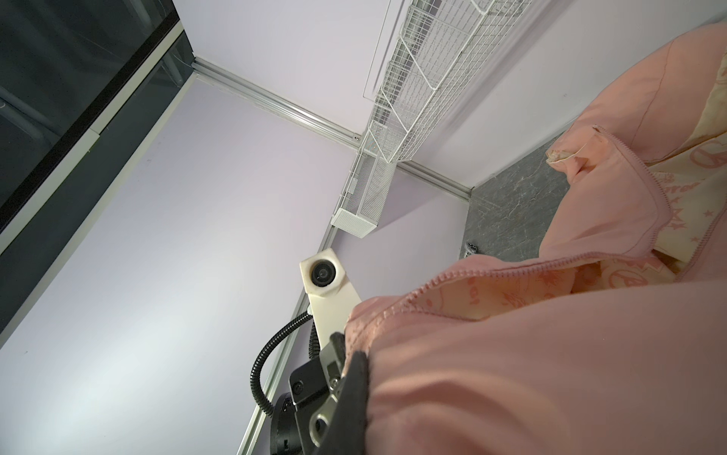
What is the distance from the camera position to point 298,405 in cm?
15.7

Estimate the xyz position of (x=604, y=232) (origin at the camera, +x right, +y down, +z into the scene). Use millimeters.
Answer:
(260, 14, 278)

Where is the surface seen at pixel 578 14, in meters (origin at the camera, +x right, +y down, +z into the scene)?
(0.340, -0.307, 0.408)

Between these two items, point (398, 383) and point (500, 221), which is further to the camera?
point (500, 221)

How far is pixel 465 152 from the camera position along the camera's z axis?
2.425ft

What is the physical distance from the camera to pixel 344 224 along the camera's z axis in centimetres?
68.6

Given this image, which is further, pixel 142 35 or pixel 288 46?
pixel 142 35

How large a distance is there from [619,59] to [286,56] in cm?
68.3

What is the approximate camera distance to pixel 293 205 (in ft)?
2.372

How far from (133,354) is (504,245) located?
852 mm

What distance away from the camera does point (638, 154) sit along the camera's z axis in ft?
1.231

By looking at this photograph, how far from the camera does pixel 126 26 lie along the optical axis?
5.980 feet

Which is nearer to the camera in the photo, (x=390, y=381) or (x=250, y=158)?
(x=390, y=381)

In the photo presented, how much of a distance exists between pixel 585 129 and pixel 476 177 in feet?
1.312

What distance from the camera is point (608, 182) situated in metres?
0.310

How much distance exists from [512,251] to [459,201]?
0.340 meters

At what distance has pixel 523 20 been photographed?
439mm

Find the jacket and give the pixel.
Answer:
(551,374)
